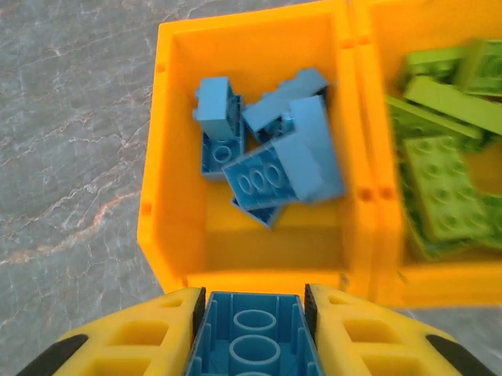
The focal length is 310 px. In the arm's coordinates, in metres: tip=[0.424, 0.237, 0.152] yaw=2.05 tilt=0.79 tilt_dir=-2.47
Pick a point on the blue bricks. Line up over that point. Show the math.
Blue bricks: pixel (275, 168)
Going straight down, the gripper lands at: (255, 300)
Error right in the image ≈ -0.001 m
Error up in the image ≈ 0.069 m
Image right, in the arm's axes = (cos(yaw), sin(yaw)) = (cos(2.05), sin(2.05)) = (-0.461, 0.887)
Image up, in the arm's axes = (-sin(yaw), cos(yaw)) = (-0.887, -0.461)
Move = error right × image right + error up × image up = -0.001 × (-0.461, 0.887) + 0.069 × (-0.887, -0.461) = (-0.061, -0.033) m
New position = tip + move = (0.424, 0.237) + (-0.061, -0.033) = (0.363, 0.204) m
Length of the move = √((-0.061)² + (-0.033)²) = 0.069 m
Lined up already (within 0.02 m)? 0.069 ≥ 0.02, so no
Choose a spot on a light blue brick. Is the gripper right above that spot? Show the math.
Light blue brick: pixel (252, 338)
Going straight down, the gripper lands at: (255, 300)
Error right in the image ≈ 0.004 m
Error up in the image ≈ -0.007 m
Image right, in the arm's axes = (cos(yaw), sin(yaw)) = (cos(2.05), sin(2.05)) = (-0.461, 0.887)
Image up, in the arm's axes = (-sin(yaw), cos(yaw)) = (-0.887, -0.461)
Move = error right × image right + error up × image up = 0.004 × (-0.461, 0.887) + (-0.007) × (-0.887, -0.461) = (0.004, 0.007) m
New position = tip + move = (0.424, 0.237) + (0.004, 0.007) = (0.428, 0.244) m
Length of the move = √(0.004² + 0.007²) = 0.008 m
Lined up (within 0.02 m)? 0.008 < 0.02, so yes
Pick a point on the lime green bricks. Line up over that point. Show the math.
Lime green bricks: pixel (440, 180)
Going straight down, the gripper lands at: (255, 300)
Error right in the image ≈ 0.095 m
Error up in the image ≈ 0.063 m
Image right, in the arm's axes = (cos(yaw), sin(yaw)) = (cos(2.05), sin(2.05)) = (-0.461, 0.887)
Image up, in the arm's axes = (-sin(yaw), cos(yaw)) = (-0.887, -0.461)
Move = error right × image right + error up × image up = 0.095 × (-0.461, 0.887) + 0.063 × (-0.887, -0.461) = (-0.100, 0.055) m
New position = tip + move = (0.424, 0.237) + (-0.100, 0.055) = (0.324, 0.292) m
Length of the move = √((-0.100)² + 0.055²) = 0.114 m
Lined up already (within 0.02 m)? 0.114 ≥ 0.02, so no
